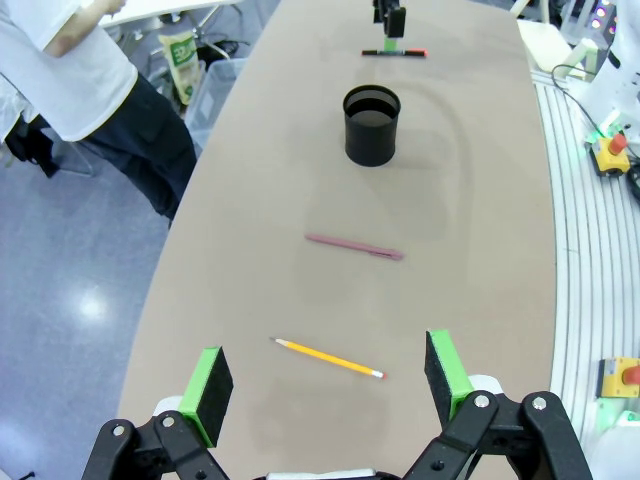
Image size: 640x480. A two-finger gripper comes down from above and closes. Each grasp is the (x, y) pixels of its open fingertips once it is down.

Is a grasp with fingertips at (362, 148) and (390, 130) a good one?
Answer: No

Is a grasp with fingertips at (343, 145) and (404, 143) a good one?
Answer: No

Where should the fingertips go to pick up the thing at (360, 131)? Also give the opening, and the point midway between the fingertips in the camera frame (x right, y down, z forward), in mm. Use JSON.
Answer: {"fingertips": [[342, 135], [402, 131]], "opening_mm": 87, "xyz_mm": [72, -165, 502]}

